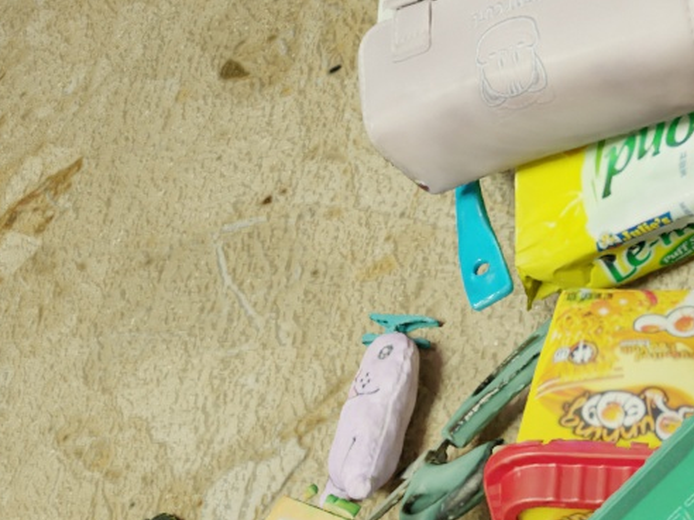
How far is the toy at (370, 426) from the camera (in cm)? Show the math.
Endpoints: (400, 332), (351, 501)
Physical size ≈ 10.1 cm
Apparent size = sqrt((400 - 351)^2 + (501 - 332)^2) = 176 px
Focal length ≈ 1290 px
Distance from the camera = focal length * physical size / apparent size = 1290 * 10.1 / 176 = 74.0 cm
